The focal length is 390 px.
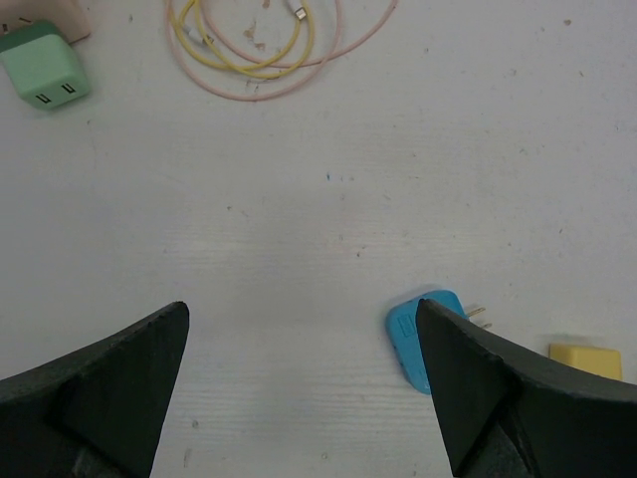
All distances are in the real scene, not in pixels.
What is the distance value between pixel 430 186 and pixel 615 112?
0.175 m

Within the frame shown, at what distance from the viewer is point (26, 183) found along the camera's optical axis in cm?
27.9

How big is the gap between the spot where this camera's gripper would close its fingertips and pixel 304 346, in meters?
0.139

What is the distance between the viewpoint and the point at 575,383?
0.071 metres

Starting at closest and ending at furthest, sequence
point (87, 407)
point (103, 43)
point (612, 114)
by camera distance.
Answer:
point (87, 407)
point (103, 43)
point (612, 114)

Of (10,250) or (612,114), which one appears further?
(612,114)

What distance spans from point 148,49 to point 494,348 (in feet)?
1.059

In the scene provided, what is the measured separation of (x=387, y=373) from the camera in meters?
0.280

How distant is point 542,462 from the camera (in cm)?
6.7

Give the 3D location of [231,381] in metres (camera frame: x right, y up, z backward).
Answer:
(-0.066, -0.098, -0.272)

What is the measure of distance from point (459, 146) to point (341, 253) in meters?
0.127

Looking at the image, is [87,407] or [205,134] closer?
[87,407]

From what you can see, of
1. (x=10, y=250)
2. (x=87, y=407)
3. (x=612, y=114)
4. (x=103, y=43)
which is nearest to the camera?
(x=87, y=407)

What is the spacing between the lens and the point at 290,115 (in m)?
0.300

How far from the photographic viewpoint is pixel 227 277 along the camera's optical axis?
0.921 ft

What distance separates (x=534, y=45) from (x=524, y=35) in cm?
1.2

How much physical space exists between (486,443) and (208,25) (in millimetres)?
333

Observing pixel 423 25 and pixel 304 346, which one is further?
pixel 423 25

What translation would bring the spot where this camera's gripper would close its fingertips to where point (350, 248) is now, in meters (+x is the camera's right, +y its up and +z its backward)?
(0.027, 0.020, -0.141)

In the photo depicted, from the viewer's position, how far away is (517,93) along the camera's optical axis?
31.6 cm

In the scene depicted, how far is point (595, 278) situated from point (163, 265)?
32.9 centimetres

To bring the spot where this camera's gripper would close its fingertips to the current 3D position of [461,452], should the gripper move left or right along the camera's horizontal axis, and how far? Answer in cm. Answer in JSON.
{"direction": "right", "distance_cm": 4.5}

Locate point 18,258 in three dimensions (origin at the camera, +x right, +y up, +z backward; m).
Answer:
(-0.218, -0.011, -0.272)

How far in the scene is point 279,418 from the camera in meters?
0.271

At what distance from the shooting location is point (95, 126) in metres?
0.288

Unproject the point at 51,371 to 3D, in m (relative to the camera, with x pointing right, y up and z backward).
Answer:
(-0.061, -0.029, -0.085)

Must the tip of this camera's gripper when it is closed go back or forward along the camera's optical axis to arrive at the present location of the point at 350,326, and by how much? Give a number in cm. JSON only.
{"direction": "forward", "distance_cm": 13.4}
